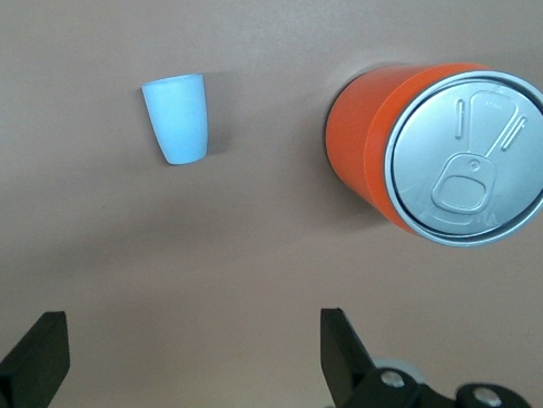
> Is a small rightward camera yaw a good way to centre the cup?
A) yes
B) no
B
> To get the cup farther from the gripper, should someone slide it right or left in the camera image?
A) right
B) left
B
